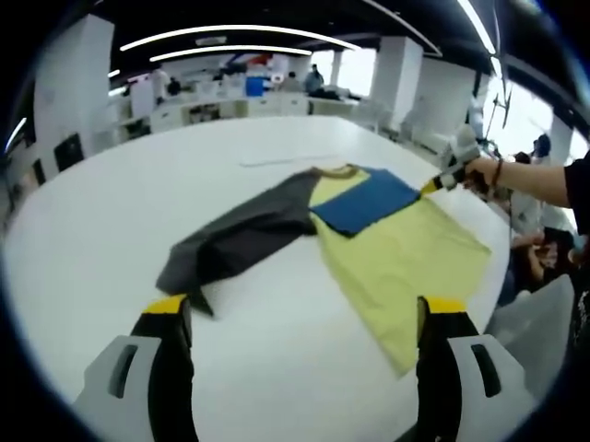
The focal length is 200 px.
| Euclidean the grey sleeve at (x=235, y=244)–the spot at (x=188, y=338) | 191 mm |
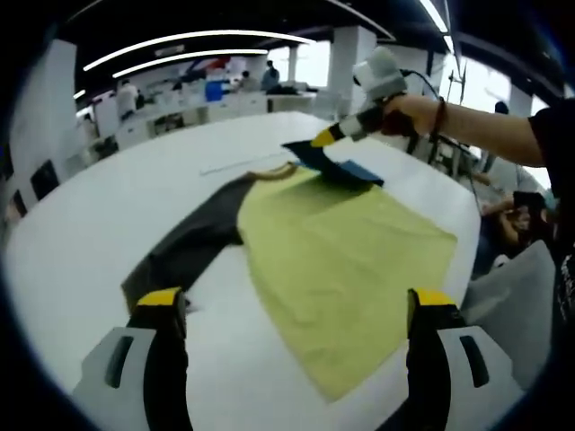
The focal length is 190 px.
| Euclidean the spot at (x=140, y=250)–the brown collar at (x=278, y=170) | 345 mm |
